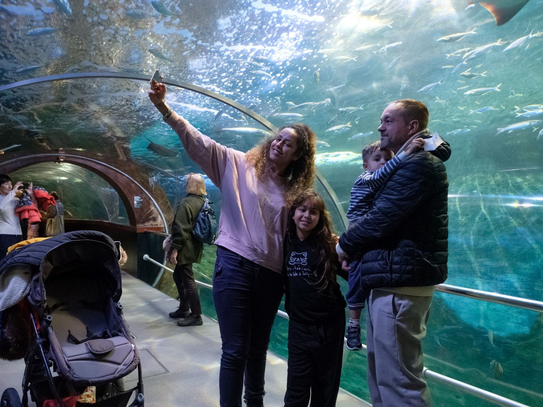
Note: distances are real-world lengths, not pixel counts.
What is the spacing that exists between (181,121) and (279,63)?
12.6ft

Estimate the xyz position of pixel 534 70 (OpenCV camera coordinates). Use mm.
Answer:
(7347, -3721, 10198)

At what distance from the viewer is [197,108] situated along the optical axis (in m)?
5.91

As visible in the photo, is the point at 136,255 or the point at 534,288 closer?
the point at 136,255

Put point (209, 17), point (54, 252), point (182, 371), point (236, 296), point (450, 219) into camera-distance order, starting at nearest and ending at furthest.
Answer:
point (236, 296) < point (54, 252) < point (182, 371) < point (209, 17) < point (450, 219)

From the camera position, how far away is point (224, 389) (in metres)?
1.77

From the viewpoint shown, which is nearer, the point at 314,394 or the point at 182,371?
the point at 314,394

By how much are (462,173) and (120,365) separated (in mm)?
13242

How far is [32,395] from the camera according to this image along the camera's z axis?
208 centimetres

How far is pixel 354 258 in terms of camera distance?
161 cm

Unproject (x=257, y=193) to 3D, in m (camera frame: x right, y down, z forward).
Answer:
(-0.07, -0.05, 1.87)

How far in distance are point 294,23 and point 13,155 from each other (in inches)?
314

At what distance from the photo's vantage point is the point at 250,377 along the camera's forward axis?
202 cm

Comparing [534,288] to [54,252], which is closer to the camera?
[54,252]

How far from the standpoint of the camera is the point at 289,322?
1.89 m

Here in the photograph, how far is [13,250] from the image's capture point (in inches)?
89.8

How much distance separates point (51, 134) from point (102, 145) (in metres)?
1.04

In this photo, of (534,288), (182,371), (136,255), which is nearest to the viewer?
(182,371)

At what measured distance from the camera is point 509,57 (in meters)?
10.1

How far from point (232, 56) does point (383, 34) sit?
9.60 ft

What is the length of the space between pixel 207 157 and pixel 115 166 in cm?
900

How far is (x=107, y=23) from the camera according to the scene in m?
3.41

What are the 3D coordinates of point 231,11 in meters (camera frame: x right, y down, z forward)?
(-0.40, -1.96, 3.79)
